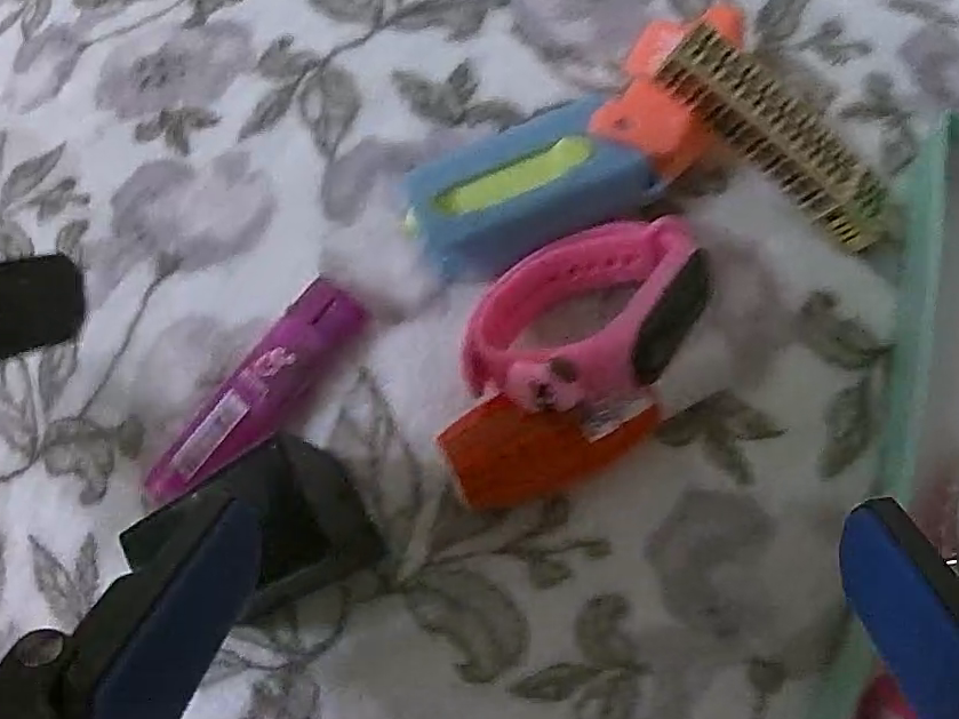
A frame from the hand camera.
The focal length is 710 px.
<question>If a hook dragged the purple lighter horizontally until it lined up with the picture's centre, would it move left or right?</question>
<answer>right</answer>
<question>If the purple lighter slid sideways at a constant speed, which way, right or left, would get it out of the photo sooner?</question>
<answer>left</answer>
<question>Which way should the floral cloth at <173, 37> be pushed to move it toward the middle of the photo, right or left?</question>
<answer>right</answer>
